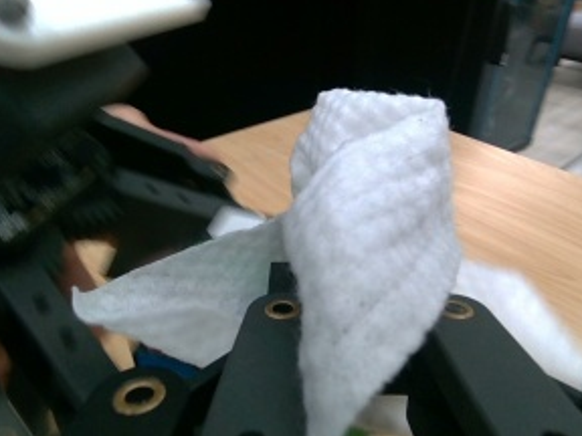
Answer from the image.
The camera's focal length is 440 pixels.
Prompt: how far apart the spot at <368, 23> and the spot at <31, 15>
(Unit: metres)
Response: 1.522 metres

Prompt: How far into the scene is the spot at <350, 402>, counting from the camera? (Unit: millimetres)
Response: 59 millimetres

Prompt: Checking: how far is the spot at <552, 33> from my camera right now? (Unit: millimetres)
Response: 1625 millimetres

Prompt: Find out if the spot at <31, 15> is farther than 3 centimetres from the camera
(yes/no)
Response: yes

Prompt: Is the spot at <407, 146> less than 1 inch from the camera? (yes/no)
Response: no

